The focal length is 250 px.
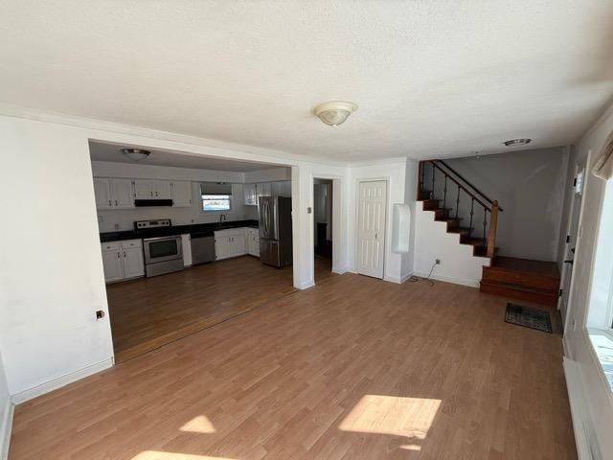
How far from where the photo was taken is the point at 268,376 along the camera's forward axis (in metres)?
2.38

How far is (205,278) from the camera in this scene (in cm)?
521

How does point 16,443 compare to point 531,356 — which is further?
point 531,356

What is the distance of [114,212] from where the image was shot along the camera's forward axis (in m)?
5.45

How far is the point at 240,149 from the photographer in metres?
3.39

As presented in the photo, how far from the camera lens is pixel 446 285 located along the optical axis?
186 inches

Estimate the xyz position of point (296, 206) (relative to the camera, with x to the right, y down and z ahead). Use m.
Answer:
(-0.18, -0.42, 4.48)

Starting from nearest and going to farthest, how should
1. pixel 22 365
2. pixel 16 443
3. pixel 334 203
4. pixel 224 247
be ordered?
pixel 16 443, pixel 22 365, pixel 334 203, pixel 224 247

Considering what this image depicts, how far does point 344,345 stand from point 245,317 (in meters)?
1.46

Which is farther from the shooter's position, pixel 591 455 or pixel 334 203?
pixel 334 203

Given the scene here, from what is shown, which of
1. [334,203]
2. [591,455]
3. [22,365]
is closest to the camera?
[591,455]

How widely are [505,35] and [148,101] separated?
6.93 feet

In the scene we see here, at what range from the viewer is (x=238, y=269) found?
5824 millimetres

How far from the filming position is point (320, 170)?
4.69m

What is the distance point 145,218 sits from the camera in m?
5.88

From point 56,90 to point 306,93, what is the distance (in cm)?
162

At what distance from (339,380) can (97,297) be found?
96.9 inches

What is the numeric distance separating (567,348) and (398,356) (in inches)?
68.1

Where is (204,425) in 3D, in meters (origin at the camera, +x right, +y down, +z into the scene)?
(-0.76, 1.46, 1.86)

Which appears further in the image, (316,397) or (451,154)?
(451,154)

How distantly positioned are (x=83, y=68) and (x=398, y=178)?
14.4 feet

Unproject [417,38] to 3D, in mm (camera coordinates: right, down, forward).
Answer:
(485, -838, 1092)

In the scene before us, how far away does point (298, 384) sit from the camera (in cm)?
227
